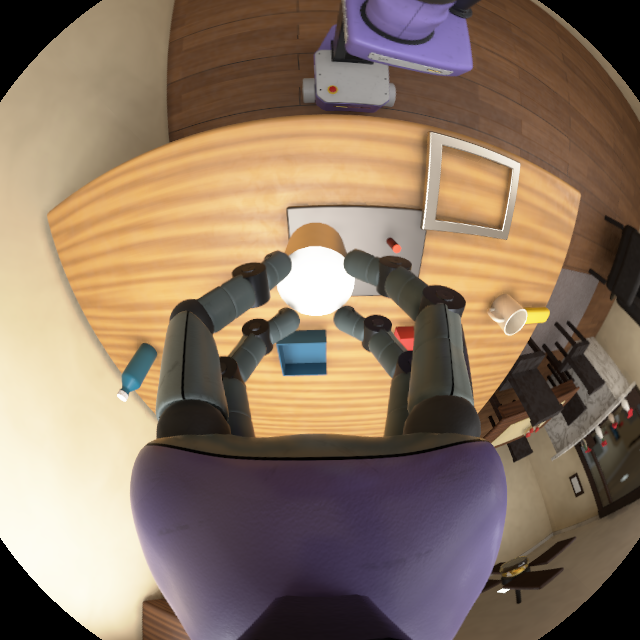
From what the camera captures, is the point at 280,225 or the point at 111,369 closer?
the point at 280,225

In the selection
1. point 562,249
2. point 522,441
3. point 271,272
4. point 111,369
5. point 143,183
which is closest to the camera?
point 271,272

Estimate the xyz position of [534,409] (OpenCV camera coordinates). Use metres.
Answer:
(1.730, 0.722, 1.215)

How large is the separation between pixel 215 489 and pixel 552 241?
83.5cm

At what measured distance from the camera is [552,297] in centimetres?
160.2

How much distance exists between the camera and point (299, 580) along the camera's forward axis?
1.5 centimetres

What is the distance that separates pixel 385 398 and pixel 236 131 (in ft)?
2.863

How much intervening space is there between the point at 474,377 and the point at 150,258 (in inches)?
43.80

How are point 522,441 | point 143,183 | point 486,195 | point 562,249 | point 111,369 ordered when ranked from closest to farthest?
point 143,183 < point 486,195 < point 562,249 < point 111,369 < point 522,441

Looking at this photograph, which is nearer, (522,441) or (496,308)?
(496,308)

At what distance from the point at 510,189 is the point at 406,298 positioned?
0.545 metres

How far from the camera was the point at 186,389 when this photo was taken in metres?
0.047

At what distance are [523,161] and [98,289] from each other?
1.190 metres

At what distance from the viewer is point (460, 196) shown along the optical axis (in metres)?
0.378

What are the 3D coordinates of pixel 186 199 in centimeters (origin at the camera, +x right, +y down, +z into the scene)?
(-26.9, -24.3, 37.4)

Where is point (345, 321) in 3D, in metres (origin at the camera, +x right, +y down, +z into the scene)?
(0.015, 0.001, 0.135)

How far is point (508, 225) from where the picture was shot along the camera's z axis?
39.3 centimetres

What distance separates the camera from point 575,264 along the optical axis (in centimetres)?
135.8

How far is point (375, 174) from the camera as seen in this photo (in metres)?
0.365

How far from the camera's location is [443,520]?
0.021 m

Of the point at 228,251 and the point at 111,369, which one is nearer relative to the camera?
the point at 228,251

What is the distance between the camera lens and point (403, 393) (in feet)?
0.291

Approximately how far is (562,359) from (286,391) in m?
4.476
